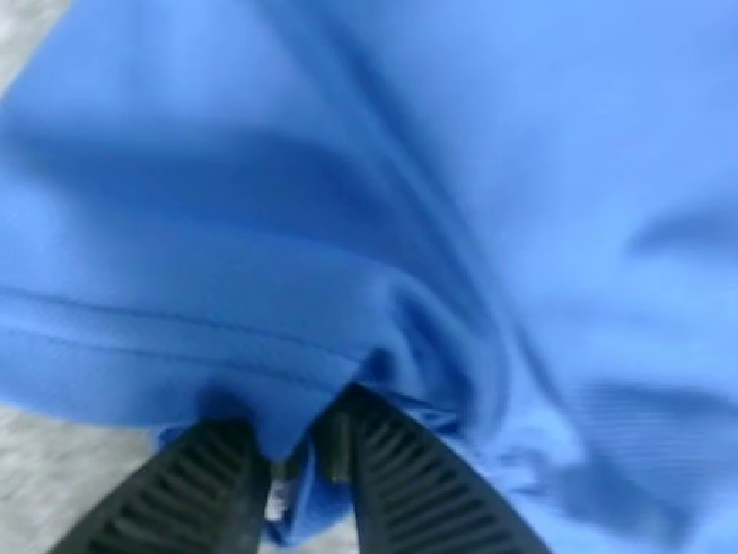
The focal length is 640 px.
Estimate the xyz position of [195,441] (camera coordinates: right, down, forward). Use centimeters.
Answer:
(-2.8, 2.7, 10.5)

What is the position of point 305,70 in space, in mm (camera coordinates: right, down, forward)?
(-13, -44, 136)

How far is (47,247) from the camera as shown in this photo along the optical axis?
0.123m

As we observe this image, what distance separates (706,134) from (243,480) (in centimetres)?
12.6

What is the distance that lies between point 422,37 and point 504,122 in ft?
0.085

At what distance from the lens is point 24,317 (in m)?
0.122

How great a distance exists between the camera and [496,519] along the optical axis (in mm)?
90

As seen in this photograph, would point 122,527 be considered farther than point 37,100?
No

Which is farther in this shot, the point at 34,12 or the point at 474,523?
the point at 34,12

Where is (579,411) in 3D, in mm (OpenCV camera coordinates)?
(46, 29, 140)

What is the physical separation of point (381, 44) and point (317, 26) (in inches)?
0.56

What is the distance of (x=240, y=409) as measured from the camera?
121 millimetres

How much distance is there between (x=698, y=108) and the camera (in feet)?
0.484

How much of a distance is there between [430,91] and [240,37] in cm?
4.2

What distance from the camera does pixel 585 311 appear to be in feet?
0.462

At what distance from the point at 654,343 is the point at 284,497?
86 mm

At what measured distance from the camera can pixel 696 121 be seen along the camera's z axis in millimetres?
147

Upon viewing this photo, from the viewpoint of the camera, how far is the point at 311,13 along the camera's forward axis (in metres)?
0.137

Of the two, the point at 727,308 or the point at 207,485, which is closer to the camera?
the point at 207,485

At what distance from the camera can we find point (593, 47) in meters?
0.145

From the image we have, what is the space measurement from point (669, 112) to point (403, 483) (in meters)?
0.106
